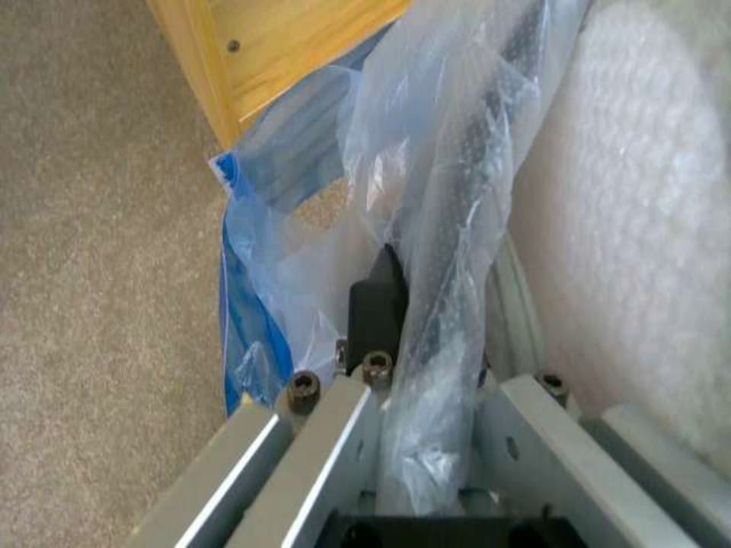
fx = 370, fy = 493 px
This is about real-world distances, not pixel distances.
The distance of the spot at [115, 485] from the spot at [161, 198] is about 24.2 cm.
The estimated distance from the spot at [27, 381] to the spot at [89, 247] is 12.0 cm.
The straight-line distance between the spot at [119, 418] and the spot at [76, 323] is 9.6 cm.
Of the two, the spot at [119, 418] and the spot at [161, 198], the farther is the spot at [161, 198].
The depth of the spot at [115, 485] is 37.1 cm.
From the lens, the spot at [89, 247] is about 42.5 cm away.
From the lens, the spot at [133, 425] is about 38.5 cm away.
